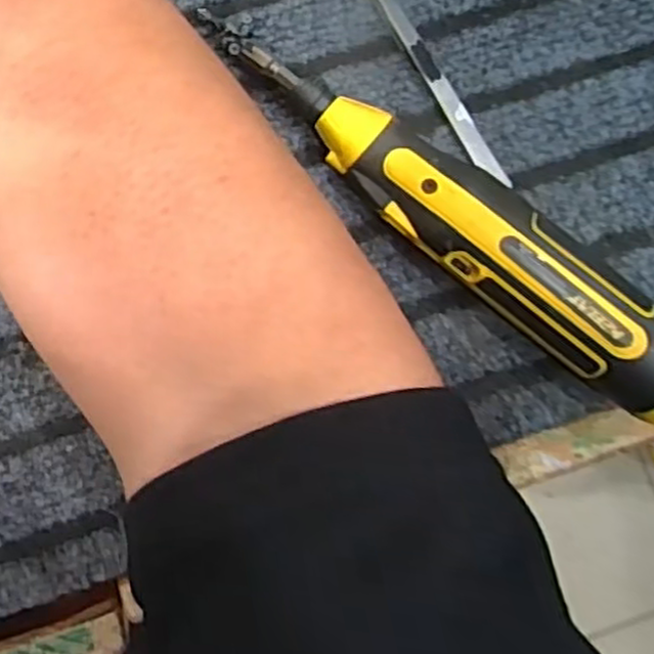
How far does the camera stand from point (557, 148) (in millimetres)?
322

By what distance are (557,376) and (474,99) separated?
0.371ft

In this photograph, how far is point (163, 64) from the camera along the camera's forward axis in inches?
7.45

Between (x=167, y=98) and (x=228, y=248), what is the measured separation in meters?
0.04

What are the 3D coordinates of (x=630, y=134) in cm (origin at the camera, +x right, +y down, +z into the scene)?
(12.0, -8.2, 33.0)

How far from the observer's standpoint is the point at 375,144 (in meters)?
0.28

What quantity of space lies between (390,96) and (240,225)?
0.14 meters

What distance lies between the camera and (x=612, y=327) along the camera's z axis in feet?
0.94

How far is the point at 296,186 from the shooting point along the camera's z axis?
0.662 feet

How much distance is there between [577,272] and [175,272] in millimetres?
156

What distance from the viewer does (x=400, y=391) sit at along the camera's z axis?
0.21 meters

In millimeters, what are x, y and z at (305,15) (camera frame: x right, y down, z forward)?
(-8, -130, 294)

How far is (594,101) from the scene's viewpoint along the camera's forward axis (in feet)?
1.08

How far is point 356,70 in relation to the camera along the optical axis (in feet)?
0.99

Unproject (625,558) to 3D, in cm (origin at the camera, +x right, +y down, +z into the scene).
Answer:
(39.1, 30.1, 125.8)

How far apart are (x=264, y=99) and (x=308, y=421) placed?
146mm

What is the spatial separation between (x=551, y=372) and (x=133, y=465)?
0.17 metres

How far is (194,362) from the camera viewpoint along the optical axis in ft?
0.66
